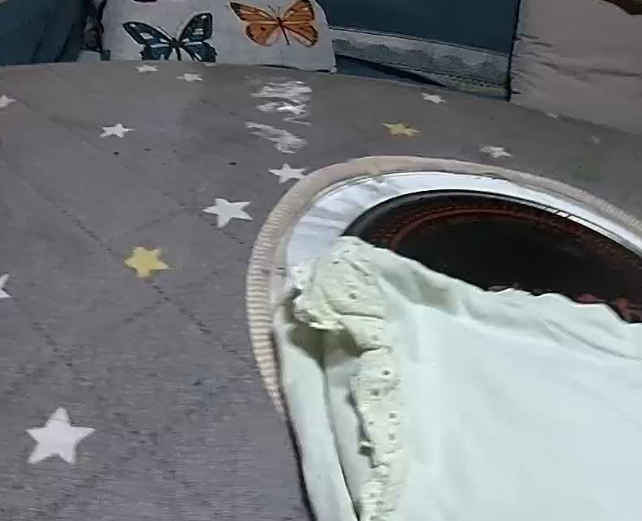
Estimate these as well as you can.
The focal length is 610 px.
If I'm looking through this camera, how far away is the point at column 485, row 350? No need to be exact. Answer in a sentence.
The camera is 9 inches from the point at column 485, row 350.
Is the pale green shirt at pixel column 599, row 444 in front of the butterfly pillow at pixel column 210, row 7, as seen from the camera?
Yes.
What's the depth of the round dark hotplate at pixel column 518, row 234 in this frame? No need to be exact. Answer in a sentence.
The camera is 14 inches from the round dark hotplate at pixel column 518, row 234.
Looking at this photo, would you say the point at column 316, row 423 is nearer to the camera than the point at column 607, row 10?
Yes.
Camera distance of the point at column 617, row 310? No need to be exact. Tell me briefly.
12 inches, roughly.
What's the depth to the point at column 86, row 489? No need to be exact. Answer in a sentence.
Its depth is about 7 inches.
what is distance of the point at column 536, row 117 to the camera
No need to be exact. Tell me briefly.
Roughly 22 inches.
